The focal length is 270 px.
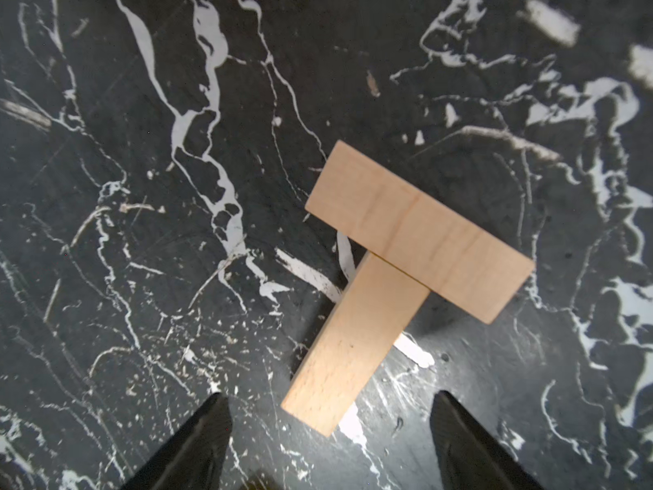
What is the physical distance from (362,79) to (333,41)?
0.053 ft

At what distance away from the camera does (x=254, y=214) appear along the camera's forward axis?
0.119m

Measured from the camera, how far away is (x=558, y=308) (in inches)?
4.09

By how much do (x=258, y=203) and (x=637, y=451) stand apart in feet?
0.603

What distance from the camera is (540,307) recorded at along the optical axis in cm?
10.5

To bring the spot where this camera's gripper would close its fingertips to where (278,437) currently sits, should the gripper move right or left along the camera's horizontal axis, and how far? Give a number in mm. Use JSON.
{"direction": "left", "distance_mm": 27}

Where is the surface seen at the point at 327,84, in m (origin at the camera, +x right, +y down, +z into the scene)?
(0.000, -0.056, 0.103)

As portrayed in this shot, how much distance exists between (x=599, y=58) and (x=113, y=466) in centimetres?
29.4

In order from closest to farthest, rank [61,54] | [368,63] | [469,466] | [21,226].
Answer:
[469,466] < [368,63] < [61,54] < [21,226]

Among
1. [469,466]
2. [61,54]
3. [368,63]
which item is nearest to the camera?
[469,466]

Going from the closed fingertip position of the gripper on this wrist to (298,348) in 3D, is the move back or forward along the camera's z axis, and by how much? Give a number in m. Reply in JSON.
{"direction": "forward", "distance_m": 0.033}

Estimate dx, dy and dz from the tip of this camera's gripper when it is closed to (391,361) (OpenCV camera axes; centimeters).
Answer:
(2.6, -0.3, 2.7)

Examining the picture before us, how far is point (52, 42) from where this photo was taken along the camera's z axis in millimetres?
119

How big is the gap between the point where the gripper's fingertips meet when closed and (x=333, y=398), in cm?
2.0

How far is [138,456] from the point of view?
16.2 cm

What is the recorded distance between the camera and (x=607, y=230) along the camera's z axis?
0.096 m

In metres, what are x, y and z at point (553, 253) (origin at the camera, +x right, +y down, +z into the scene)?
(0.085, 0.003, 0.101)

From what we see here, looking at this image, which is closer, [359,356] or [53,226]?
[359,356]

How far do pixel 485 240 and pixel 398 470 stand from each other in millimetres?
113

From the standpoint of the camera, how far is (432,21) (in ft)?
0.304

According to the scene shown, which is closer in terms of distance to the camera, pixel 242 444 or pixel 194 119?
pixel 194 119

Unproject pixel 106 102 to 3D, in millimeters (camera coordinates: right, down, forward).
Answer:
(-94, -57, 120)

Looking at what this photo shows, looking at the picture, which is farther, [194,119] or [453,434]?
[194,119]

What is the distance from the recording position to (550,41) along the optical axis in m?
0.088

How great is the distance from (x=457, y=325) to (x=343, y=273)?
0.052m

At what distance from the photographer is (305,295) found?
0.400ft

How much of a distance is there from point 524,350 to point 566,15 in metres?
0.110
